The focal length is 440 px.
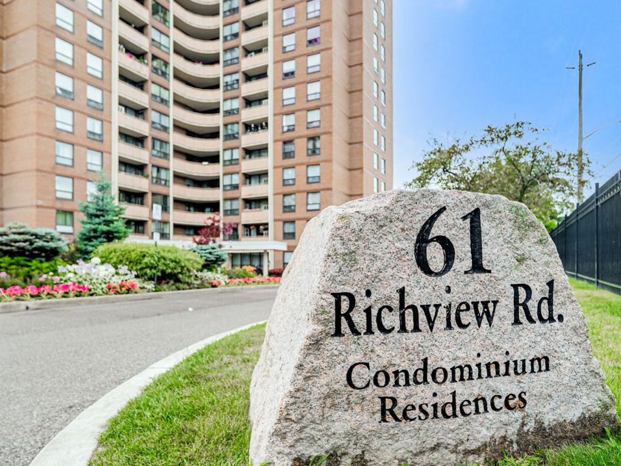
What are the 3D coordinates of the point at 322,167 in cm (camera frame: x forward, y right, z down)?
(3638, 99, -550)

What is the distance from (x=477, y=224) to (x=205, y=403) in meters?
2.36

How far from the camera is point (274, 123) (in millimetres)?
38945

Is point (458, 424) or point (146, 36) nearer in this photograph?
point (458, 424)

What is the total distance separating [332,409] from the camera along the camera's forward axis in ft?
7.39

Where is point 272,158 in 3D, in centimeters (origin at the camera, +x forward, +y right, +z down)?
(3883, -341, -663)

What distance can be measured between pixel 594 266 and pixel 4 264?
16.9 metres

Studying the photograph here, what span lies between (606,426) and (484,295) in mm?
1099

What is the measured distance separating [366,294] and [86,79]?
34487 millimetres

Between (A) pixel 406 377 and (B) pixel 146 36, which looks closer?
(A) pixel 406 377

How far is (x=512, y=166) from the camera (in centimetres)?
2186

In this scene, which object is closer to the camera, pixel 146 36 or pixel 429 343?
pixel 429 343

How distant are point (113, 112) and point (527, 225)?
3567 cm

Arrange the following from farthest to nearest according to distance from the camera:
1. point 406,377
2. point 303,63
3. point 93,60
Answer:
point 303,63 → point 93,60 → point 406,377

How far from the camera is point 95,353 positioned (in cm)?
595

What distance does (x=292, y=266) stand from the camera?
3.19 meters

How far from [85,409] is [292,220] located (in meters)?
34.1

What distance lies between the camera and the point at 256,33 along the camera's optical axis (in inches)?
1570

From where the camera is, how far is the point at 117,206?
73.3 feet

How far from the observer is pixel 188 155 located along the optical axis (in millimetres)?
43412

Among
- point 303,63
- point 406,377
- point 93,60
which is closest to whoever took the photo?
point 406,377

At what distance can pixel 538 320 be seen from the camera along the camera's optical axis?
262 centimetres

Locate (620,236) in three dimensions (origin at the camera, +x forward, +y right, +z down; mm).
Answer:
(8326, 5846, 58)
